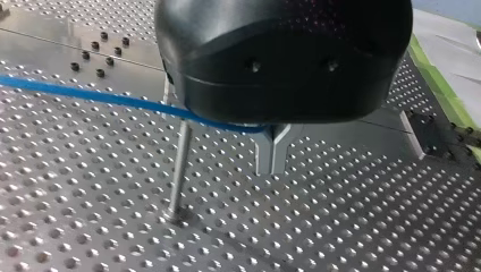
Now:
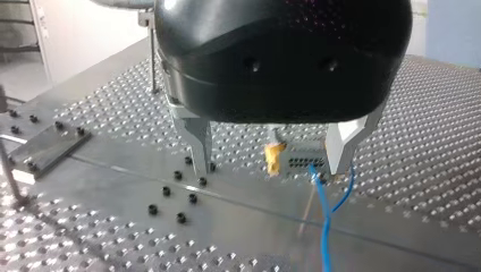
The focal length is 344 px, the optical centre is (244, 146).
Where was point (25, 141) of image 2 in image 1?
out of view
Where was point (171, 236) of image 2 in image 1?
[95, 84]
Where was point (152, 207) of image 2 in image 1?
[76, 65]
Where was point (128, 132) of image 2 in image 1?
[46, 12]
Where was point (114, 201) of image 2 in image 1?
[40, 60]
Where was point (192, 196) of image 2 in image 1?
[111, 60]
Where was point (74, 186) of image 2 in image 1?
[2, 48]
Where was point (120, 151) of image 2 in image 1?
[41, 26]
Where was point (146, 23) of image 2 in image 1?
out of view
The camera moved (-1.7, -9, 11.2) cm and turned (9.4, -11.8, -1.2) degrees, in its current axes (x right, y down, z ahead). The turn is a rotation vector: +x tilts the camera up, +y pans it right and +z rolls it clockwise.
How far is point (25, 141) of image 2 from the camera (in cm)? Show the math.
Same point in image 1: out of view, so can't triangulate
Estimated depth ≈ 40.8 cm
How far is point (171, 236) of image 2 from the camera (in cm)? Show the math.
Same point in image 1: (95, 84)
Lens distortion: small
With the camera's turn undone = (95, 84) rotated by (-9.4, 11.8, 1.2) degrees = (176, 141)
Parallax in y = 141 - 236 = -95 px
Pixels from centre = 141 - 146 = -5 px
Depth = (focal length · move down - pixels from centre · move ahead) / parallax = (344 · (-9) - (-5) · 11.2) / (-95) = (-3096 - (-56)) / (-95) = -3040 / (-95) = 32.0 cm
